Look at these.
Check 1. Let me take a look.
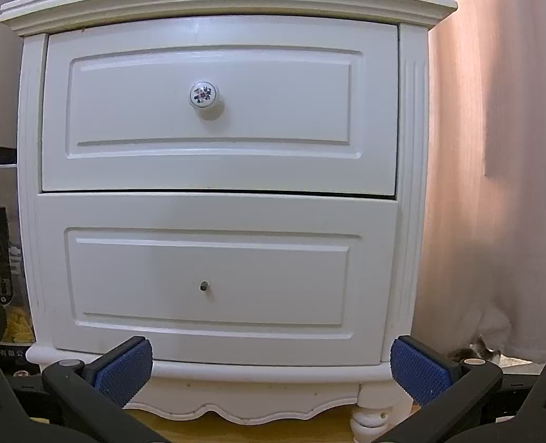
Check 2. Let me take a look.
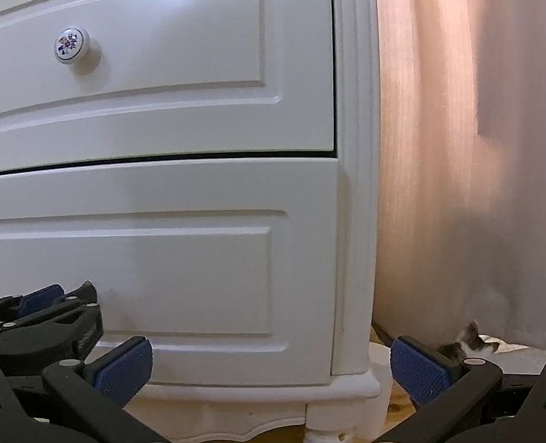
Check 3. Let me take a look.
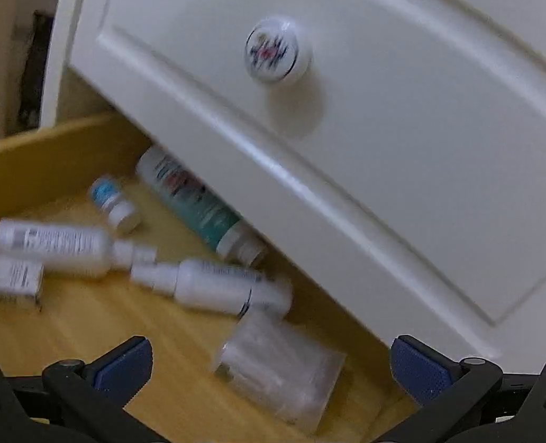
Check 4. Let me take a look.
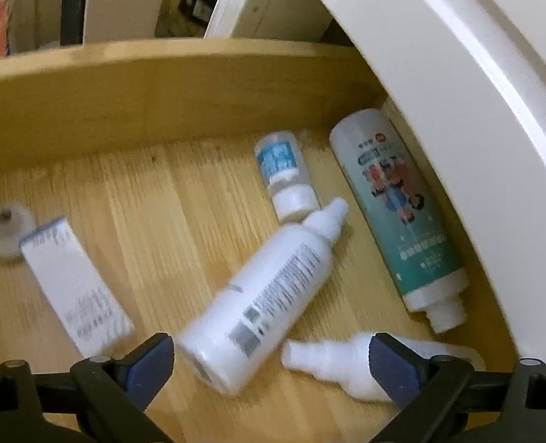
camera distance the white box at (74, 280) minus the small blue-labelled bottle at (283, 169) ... -7.7 cm
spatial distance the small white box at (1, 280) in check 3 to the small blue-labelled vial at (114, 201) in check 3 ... 12.9 cm
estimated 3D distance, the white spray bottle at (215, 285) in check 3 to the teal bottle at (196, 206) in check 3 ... 8.8 cm
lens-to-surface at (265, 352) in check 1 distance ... 41.5 cm
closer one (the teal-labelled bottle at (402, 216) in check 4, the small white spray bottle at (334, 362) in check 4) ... The small white spray bottle
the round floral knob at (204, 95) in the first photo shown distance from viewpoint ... 36.7 cm
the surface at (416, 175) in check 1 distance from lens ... 39.8 cm
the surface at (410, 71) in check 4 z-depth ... 12.5 cm
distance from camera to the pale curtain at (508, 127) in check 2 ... 71.3 cm
